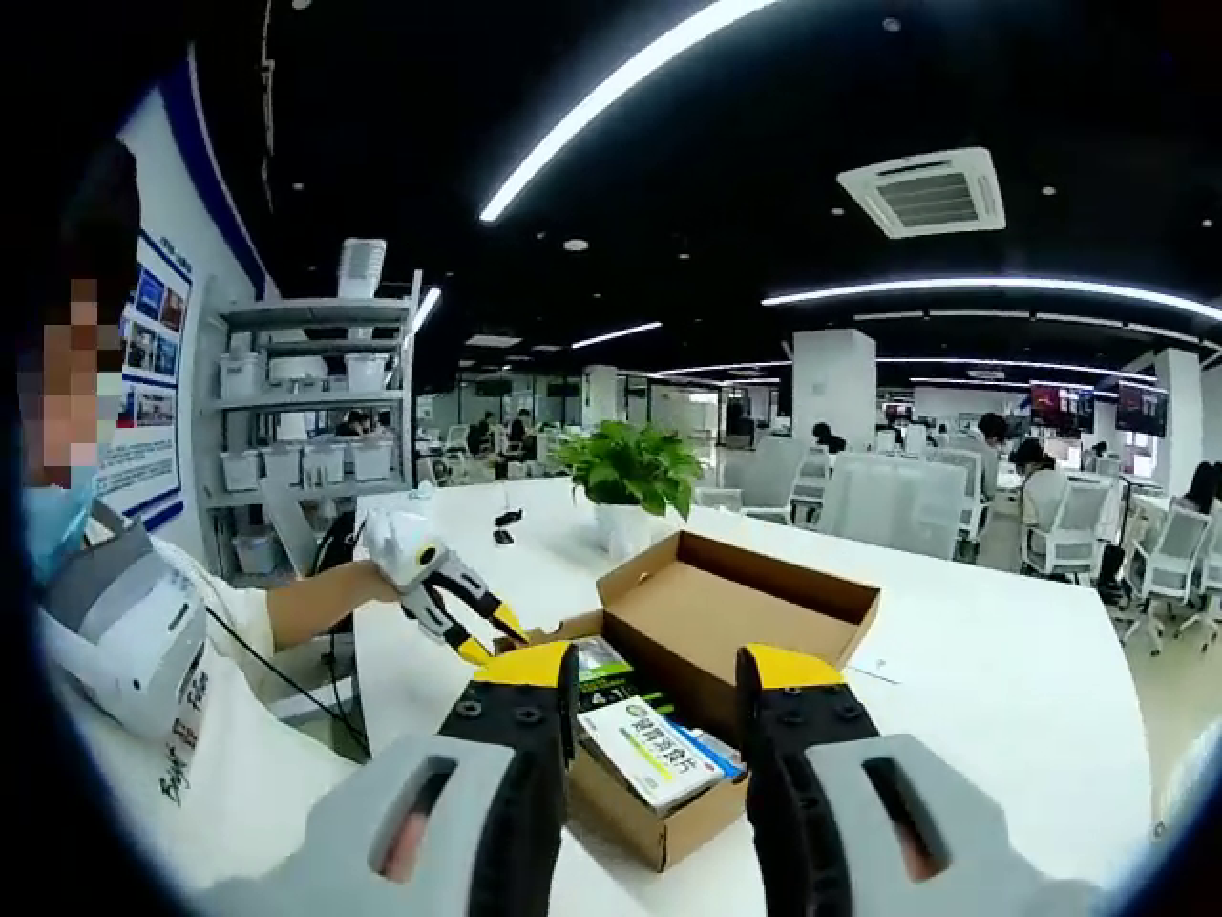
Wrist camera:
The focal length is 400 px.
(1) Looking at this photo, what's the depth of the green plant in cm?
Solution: 91.2 centimeters
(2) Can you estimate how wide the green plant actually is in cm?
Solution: 17.9 centimeters
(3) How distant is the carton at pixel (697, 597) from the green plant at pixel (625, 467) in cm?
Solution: 47.3 centimeters
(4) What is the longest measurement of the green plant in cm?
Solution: 34.0 centimeters
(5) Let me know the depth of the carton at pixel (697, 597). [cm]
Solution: 48.2 centimeters
